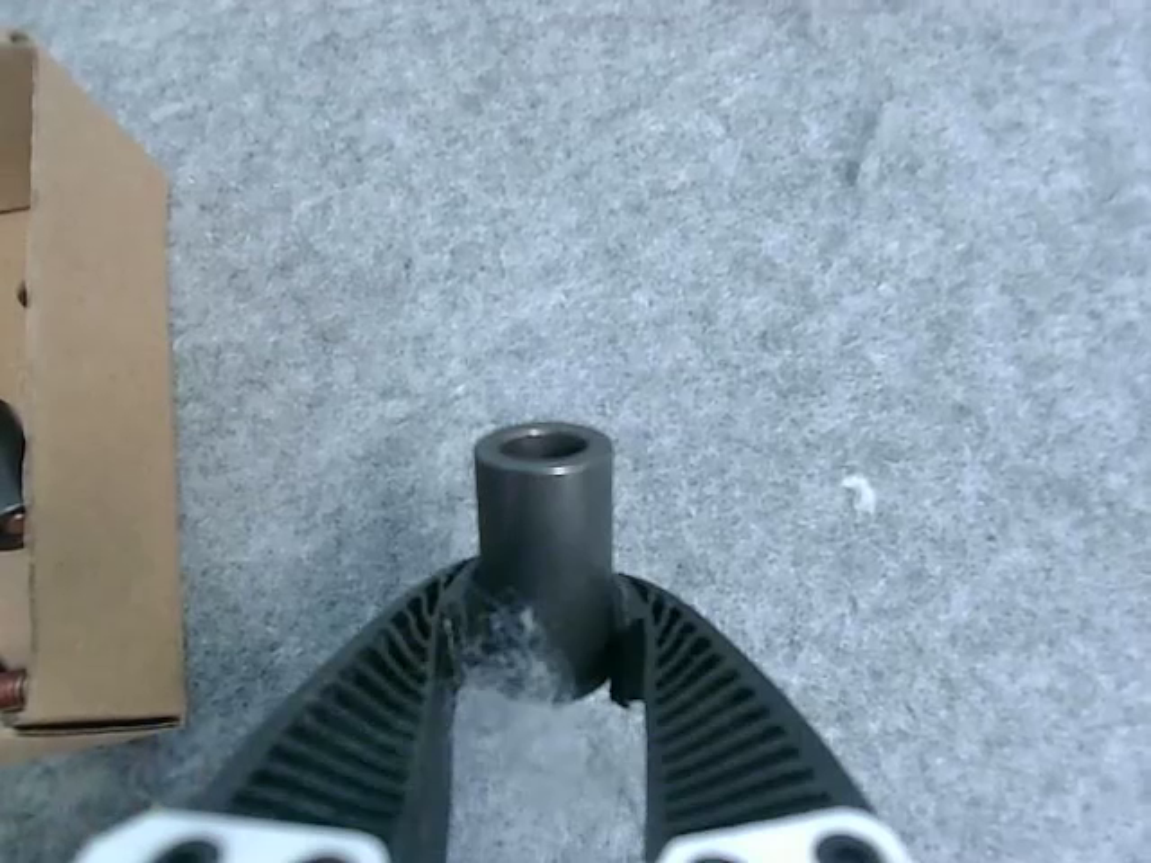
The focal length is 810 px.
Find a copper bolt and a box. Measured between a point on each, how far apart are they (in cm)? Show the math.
Copper bolt: pixel (9, 684), depth ≈ 17.6 cm
Box: pixel (90, 583), depth ≈ 15.9 cm
Gap in the image plane ≈ 3.8 cm
Depth gap = 17.6 - 15.9 = 1.7 cm
Total distance = √(gap in the image plane² + depth gap²) = √(3.8² + 1.7²) = 4.2 cm
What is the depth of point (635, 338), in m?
0.196
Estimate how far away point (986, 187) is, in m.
0.198
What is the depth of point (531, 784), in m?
0.169
